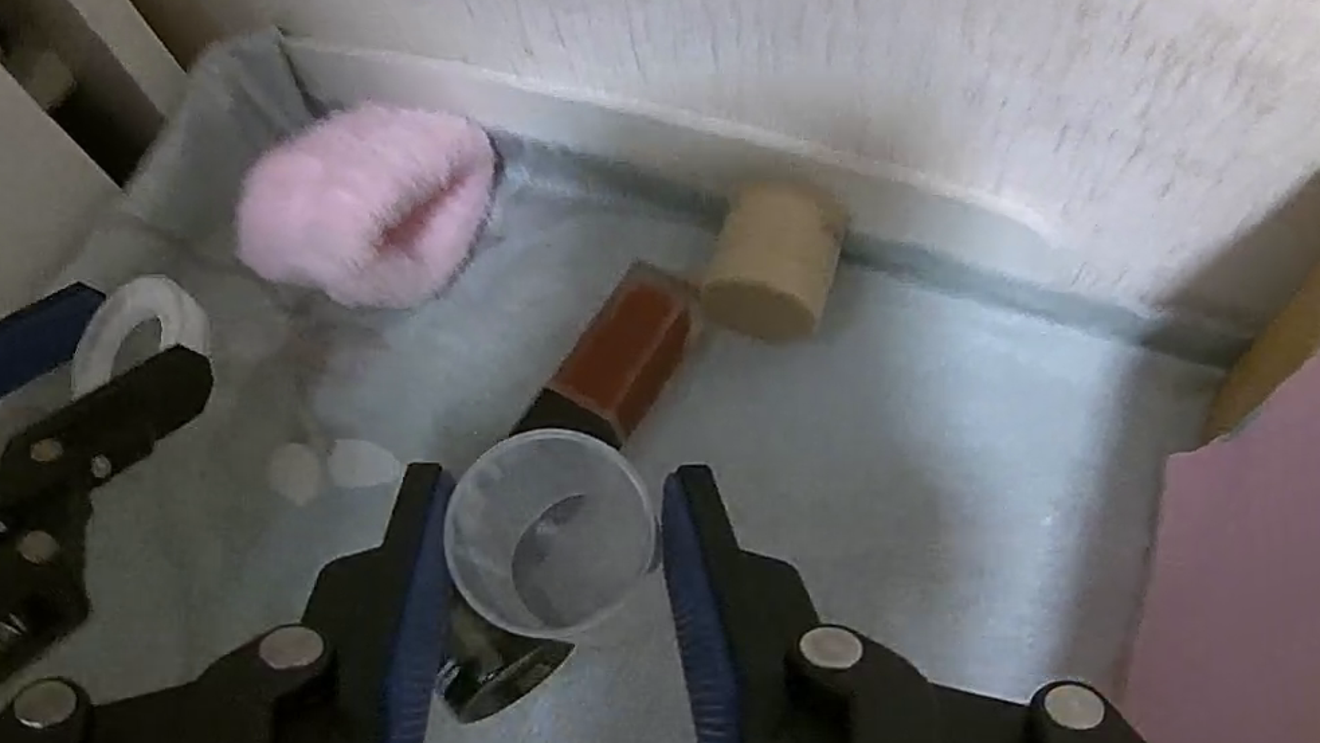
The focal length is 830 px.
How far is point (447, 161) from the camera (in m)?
0.242
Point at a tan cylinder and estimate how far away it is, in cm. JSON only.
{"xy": [775, 246], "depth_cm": 20.6}
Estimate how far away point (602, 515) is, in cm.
14.0
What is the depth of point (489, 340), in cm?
23.6
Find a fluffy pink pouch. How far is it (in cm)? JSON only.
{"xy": [365, 226], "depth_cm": 21.2}
